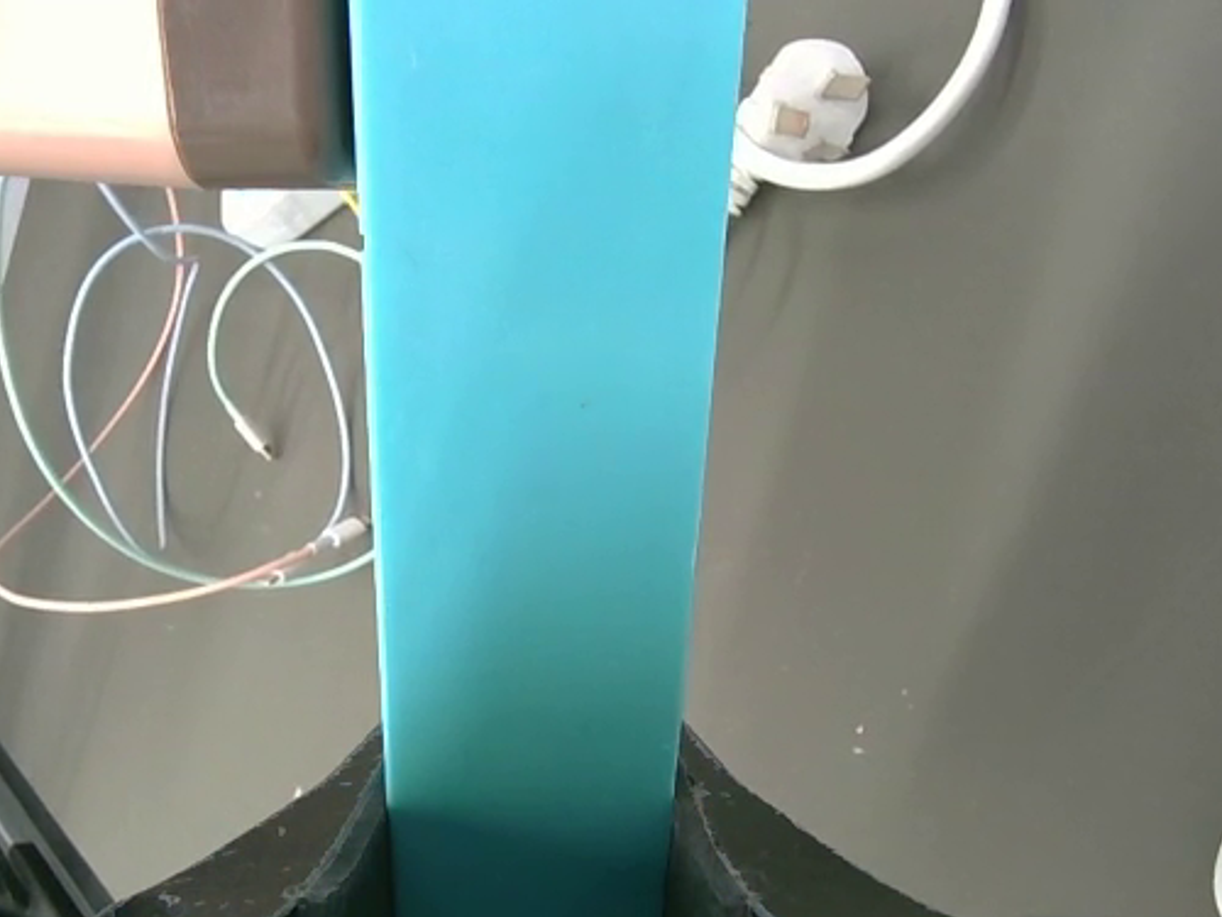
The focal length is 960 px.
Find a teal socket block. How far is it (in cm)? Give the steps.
Position in the image: (538, 368)
Edges: (380, 537), (695, 537)
Span in the image = 695 − 380 = 315 px
Real span ≈ 2.9 cm
Distance from the camera = focal length × real span ÷ span in the image = 960 × 2.9 ÷ 315 = 8.8 cm
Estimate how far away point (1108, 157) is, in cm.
22.2
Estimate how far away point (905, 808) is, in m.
0.235
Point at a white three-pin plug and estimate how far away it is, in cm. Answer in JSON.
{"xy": [802, 103], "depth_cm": 25.6}
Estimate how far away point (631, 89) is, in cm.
7.6
